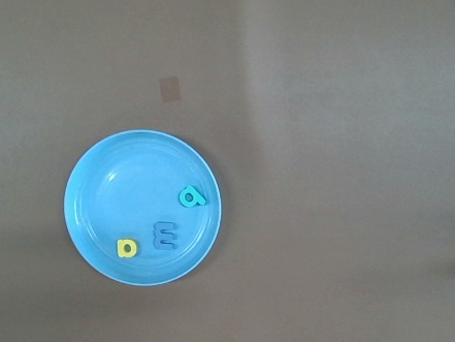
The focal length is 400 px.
### Verify: width of the blue plate > 100 mm? (yes/no)
yes

### How far off is the blue plate from whoever took this picture?
519 mm

